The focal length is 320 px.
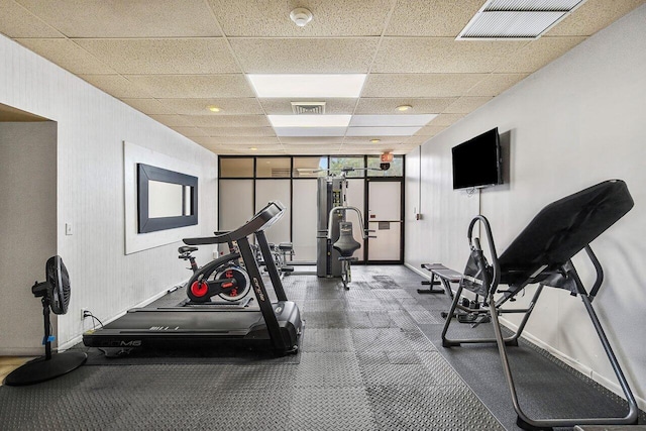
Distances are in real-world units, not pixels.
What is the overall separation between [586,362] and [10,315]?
15.8 feet

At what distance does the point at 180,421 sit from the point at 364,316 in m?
2.34

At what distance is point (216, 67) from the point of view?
286 centimetres

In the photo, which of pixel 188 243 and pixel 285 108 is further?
pixel 285 108

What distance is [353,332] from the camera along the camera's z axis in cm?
342

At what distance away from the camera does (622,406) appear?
2.13 meters

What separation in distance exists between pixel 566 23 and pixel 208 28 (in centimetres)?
248

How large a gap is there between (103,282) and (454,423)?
3.56 meters

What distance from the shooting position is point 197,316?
3.36m

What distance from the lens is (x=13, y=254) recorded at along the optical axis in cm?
282

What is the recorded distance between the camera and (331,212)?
564cm

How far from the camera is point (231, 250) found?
4004 millimetres

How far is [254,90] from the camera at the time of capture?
11.2 feet

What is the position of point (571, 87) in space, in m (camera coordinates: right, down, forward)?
(2.02, -1.04, 2.62)

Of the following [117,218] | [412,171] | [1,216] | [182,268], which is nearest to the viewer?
[1,216]

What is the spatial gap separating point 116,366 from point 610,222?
3726 millimetres

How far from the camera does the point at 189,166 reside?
18.8ft

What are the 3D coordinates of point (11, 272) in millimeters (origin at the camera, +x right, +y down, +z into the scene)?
(-2729, 495, 2824)

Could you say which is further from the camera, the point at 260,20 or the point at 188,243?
the point at 188,243

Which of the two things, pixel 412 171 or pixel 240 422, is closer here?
pixel 240 422

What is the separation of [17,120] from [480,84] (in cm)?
432

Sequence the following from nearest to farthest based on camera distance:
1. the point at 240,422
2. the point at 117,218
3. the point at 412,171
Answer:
the point at 240,422
the point at 117,218
the point at 412,171

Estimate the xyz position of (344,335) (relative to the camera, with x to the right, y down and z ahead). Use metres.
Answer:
(0.23, 1.25, 3.34)
